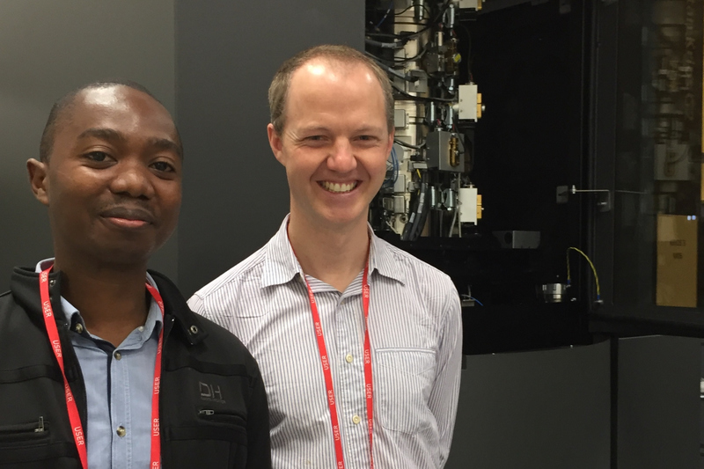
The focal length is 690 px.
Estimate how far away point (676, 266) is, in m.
2.867
